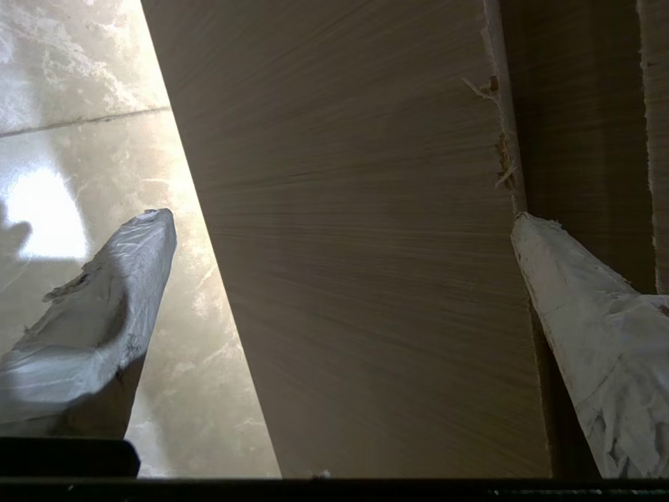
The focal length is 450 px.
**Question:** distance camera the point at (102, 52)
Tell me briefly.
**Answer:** From where the picture was taken, the point at (102, 52) is about 45.4 centimetres away.

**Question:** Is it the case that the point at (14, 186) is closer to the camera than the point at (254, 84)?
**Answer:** No

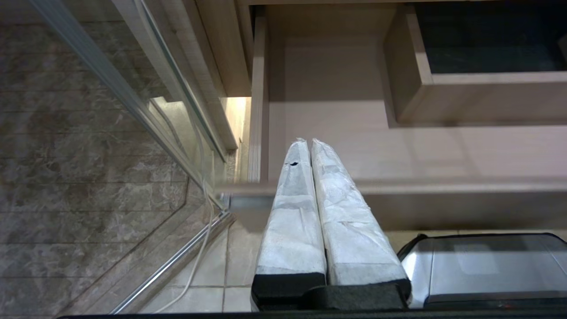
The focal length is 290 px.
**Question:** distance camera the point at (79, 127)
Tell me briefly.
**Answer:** From where the picture was taken, the point at (79, 127) is about 83.5 centimetres away.

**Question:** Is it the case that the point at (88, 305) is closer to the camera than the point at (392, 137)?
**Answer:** No

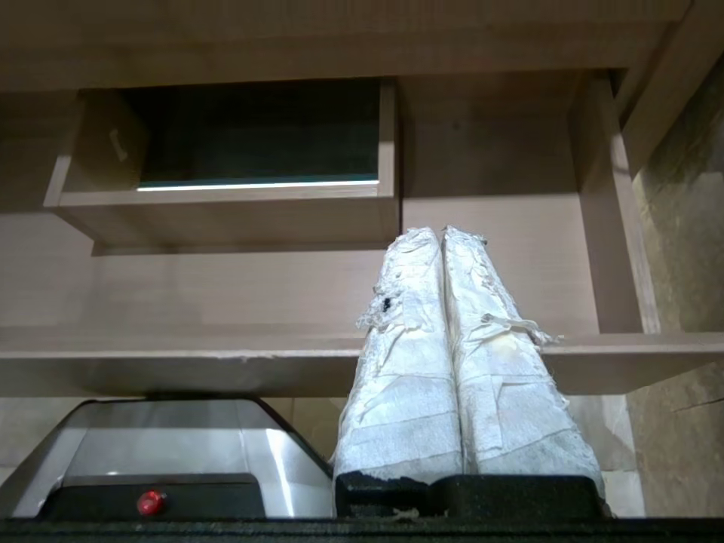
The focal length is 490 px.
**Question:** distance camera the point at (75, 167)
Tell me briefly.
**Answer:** From where the picture was taken, the point at (75, 167) is about 61.7 centimetres away.

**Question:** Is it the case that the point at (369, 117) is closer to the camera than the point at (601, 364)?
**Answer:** No

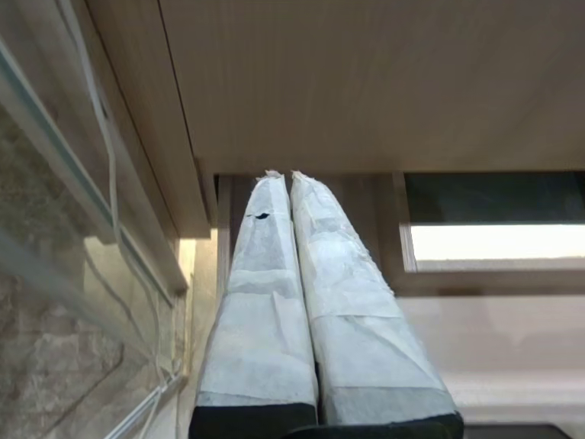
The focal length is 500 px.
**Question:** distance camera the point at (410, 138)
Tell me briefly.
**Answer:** From where the picture was taken, the point at (410, 138) is about 61.2 centimetres away.

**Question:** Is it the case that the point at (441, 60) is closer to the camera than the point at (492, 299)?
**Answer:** Yes

